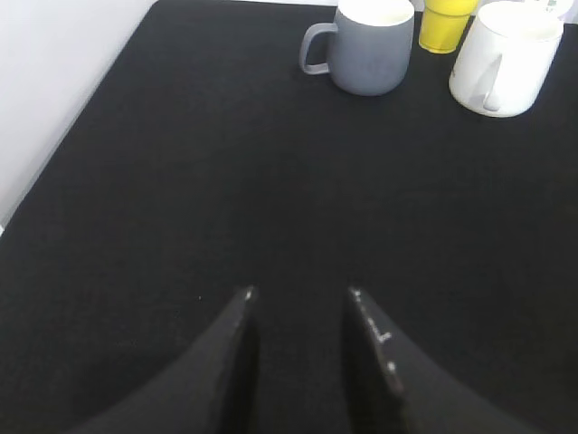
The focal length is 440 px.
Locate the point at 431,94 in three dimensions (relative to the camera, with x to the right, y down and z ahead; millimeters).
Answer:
(158, -136, 491)

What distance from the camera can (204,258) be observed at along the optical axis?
34.2 cm

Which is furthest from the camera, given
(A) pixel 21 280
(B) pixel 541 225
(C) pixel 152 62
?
(C) pixel 152 62

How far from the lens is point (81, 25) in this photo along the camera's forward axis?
485 millimetres

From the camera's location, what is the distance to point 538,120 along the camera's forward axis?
464 millimetres

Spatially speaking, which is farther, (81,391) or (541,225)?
(541,225)

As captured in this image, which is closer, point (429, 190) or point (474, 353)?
point (474, 353)

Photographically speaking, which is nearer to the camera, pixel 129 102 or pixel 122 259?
pixel 122 259

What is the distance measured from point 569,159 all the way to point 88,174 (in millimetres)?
447

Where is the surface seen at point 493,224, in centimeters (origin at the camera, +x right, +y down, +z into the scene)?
(16.9, 0.6, 37.1)

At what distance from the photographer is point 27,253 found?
343 millimetres

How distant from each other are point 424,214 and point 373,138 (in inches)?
4.09

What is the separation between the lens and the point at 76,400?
0.275 m

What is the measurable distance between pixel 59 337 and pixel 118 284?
4.9cm

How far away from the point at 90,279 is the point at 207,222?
0.095 metres

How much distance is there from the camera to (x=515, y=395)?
28.2cm

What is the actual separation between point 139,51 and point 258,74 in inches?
6.00

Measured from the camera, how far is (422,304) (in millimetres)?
321

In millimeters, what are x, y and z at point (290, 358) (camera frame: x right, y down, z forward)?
(1, 92, 294)

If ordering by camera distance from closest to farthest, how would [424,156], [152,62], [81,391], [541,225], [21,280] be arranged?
[81,391], [21,280], [541,225], [424,156], [152,62]

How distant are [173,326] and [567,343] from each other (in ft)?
0.874

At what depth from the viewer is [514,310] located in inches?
12.59

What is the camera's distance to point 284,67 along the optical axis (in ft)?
1.704
